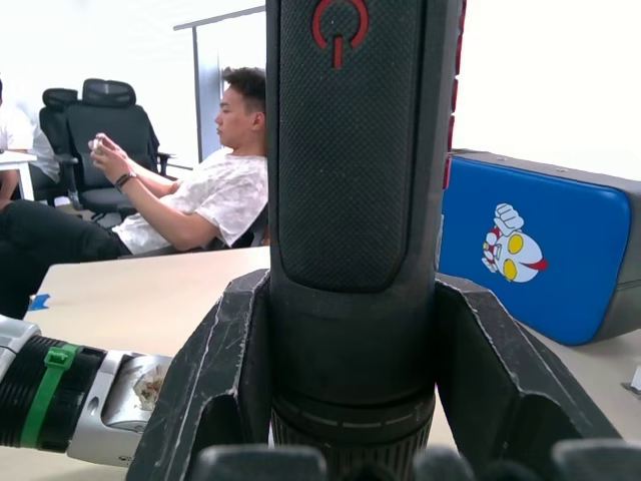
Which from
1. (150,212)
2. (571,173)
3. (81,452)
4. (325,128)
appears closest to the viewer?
(325,128)

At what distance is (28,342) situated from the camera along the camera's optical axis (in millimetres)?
214

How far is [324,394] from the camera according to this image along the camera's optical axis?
77mm

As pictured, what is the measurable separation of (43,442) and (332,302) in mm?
211

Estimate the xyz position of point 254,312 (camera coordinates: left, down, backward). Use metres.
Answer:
(0.012, 0.014, -0.070)

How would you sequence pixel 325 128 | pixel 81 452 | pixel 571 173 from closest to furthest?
1. pixel 325 128
2. pixel 81 452
3. pixel 571 173

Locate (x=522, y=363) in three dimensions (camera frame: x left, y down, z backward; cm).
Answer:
(-3.0, 1.9, -5.9)

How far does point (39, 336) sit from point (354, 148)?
0.808 feet

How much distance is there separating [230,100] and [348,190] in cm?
135.9

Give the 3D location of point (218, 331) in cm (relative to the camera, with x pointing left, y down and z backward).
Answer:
(1.8, 1.6, -6.6)

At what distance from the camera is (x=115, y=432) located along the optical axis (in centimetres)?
19.7

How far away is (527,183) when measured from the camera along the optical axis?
490mm

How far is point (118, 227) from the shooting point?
1.306 m

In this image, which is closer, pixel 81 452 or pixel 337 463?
pixel 337 463

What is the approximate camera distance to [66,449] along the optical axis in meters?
0.197

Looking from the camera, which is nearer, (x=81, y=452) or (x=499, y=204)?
(x=81, y=452)

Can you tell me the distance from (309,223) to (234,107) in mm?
1343

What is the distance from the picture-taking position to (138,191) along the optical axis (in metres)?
1.172

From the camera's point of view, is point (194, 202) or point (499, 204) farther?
point (194, 202)

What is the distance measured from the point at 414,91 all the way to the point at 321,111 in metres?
0.015

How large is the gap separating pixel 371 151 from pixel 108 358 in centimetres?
22.2

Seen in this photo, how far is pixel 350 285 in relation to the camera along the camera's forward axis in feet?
0.224

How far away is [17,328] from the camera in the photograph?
215 mm
